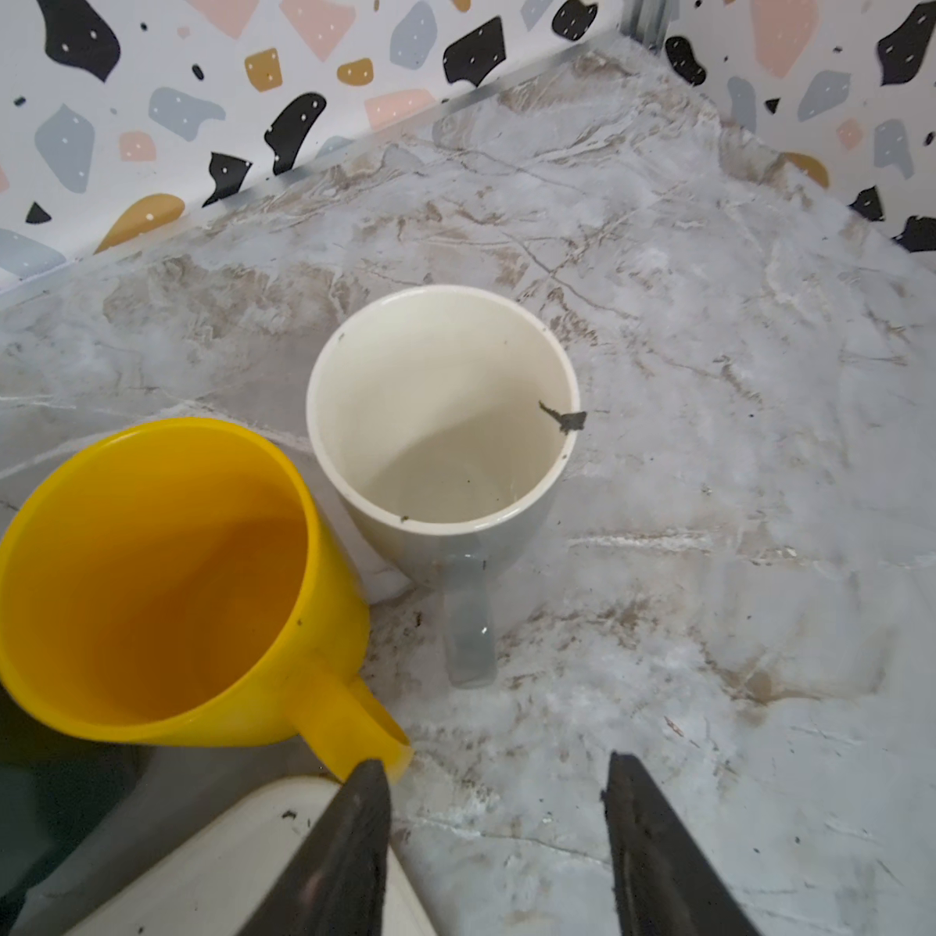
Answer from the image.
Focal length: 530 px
<question>Moving the yellow cup @ (195, 500) toward the white mug @ (419, 354): up or down, as seen in the picture?</question>
<answer>Up</answer>
<question>So in this frame, is the gripper off to the left or the right of the yellow cup @ (195, 500)?</question>
<answer>Right</answer>
<question>Moving the yellow cup @ (195, 500) toward the white mug @ (419, 354): is that a move to the left or to the right in this view?</question>
<answer>Right</answer>
